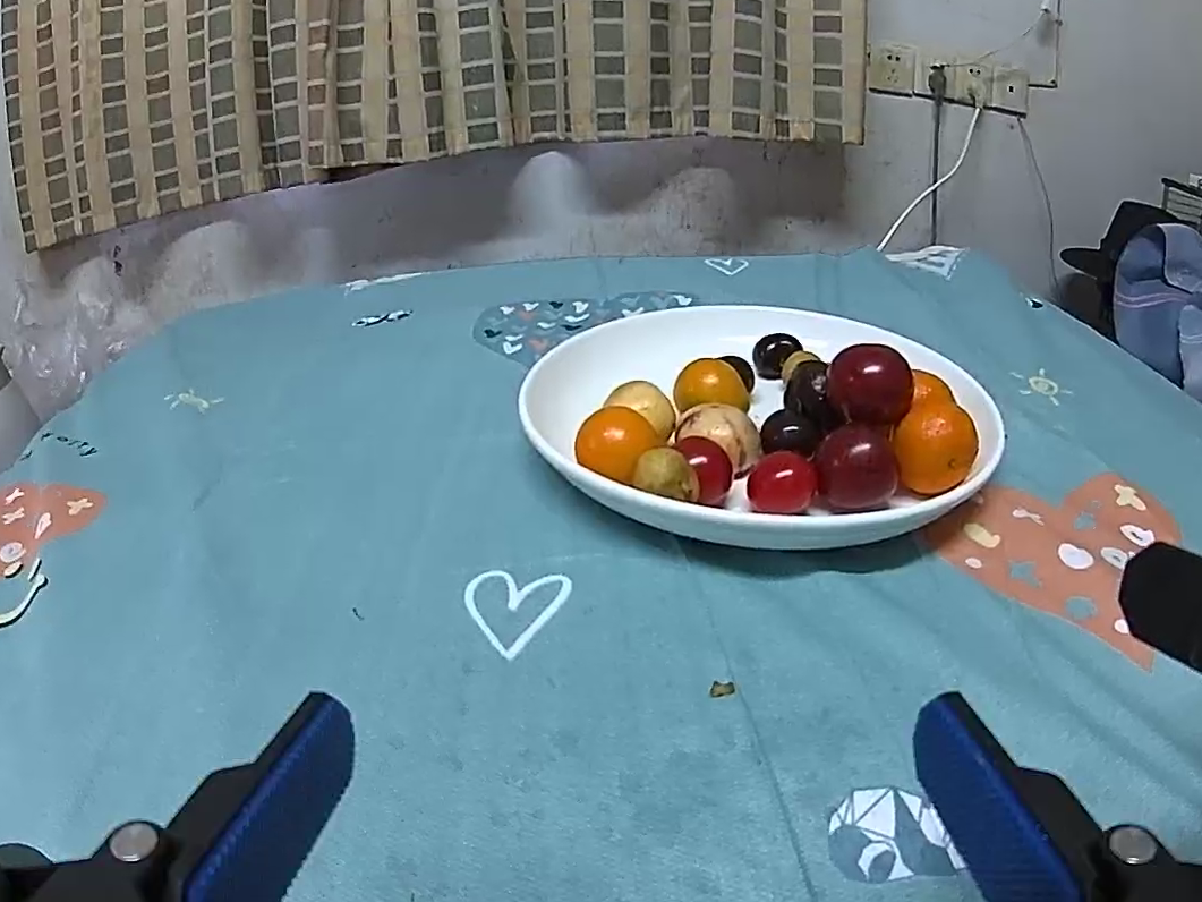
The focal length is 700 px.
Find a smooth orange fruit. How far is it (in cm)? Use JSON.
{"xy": [615, 436], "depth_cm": 30.5}
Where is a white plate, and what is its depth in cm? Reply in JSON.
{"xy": [653, 343], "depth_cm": 44.4}
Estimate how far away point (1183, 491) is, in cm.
30.8
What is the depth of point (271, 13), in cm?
71.0
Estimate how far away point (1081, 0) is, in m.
0.876
